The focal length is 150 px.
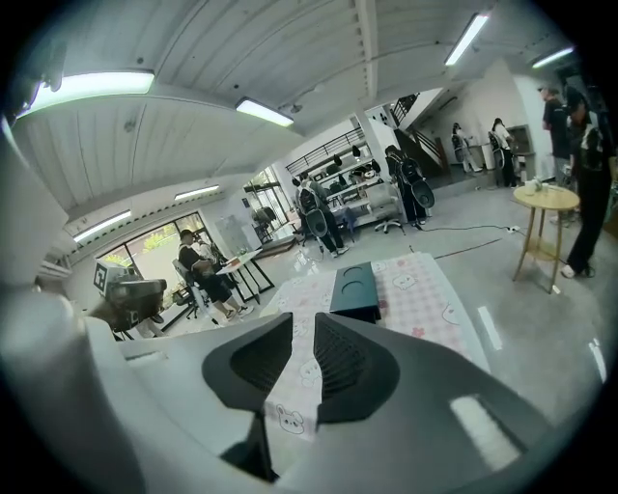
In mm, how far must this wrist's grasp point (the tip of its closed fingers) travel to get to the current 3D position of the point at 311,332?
439

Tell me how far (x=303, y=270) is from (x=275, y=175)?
5208 mm

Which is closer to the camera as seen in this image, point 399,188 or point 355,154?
point 399,188

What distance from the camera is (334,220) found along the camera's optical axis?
2.576m

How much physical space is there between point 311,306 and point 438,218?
2.881 meters

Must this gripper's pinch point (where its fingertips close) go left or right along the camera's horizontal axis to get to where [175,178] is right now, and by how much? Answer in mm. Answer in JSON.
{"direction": "left", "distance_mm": 2701}

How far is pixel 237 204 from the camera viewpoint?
5.489 meters

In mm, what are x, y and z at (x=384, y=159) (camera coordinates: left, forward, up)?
(-1742, 2707, 1857)

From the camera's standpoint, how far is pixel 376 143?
266.3 centimetres

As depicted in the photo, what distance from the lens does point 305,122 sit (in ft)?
9.265

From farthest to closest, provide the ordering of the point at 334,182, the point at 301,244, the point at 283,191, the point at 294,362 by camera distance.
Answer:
the point at 283,191
the point at 301,244
the point at 334,182
the point at 294,362

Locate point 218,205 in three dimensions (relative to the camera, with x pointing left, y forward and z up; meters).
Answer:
(3.254, 4.962, 1.490)

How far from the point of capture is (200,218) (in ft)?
15.524

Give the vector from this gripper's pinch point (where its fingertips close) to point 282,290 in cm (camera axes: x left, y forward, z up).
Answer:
(12.2, 70.2, -21.3)

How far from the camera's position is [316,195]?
2.290m

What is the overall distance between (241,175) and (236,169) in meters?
0.385

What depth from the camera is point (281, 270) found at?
3.293 metres

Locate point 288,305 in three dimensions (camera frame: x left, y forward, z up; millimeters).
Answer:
(80, 665, -291)

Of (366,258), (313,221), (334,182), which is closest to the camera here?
(366,258)

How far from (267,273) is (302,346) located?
3204mm

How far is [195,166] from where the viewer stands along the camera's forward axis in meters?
2.451

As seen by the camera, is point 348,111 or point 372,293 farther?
point 348,111

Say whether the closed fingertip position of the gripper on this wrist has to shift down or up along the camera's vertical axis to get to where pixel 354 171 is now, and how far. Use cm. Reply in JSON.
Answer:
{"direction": "up", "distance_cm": 162.1}

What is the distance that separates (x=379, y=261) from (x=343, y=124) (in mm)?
9200

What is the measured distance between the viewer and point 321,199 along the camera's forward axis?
92.85 inches

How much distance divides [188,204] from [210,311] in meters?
3.656

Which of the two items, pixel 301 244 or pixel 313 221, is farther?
pixel 301 244
